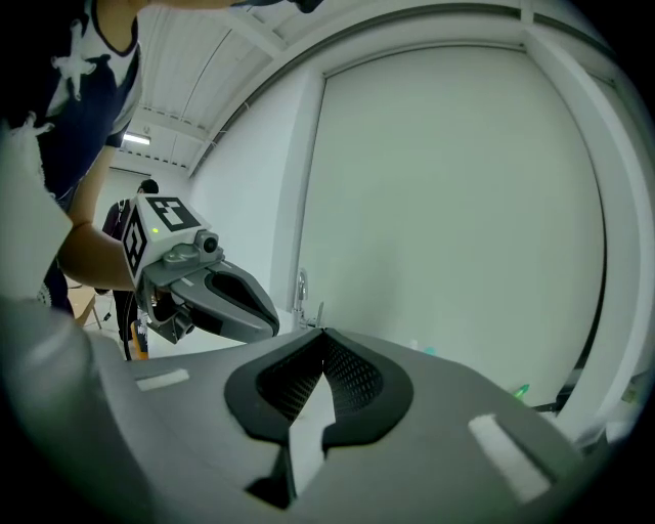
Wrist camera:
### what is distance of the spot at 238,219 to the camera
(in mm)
987

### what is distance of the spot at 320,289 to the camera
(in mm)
764

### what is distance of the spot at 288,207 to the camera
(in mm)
773

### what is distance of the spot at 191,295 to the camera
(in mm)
109

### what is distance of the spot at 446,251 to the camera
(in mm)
482

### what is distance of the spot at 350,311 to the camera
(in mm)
673

